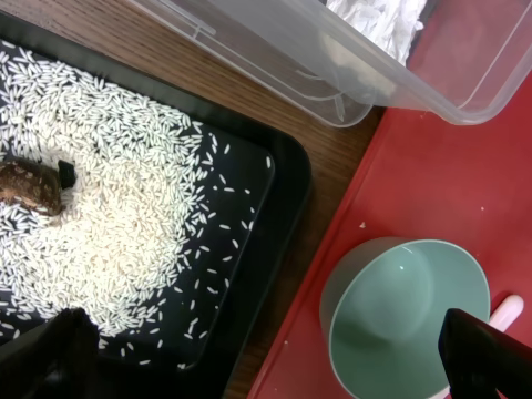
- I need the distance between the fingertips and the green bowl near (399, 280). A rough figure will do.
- about 21cm
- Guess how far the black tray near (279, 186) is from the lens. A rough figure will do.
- about 23cm
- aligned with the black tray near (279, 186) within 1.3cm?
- no
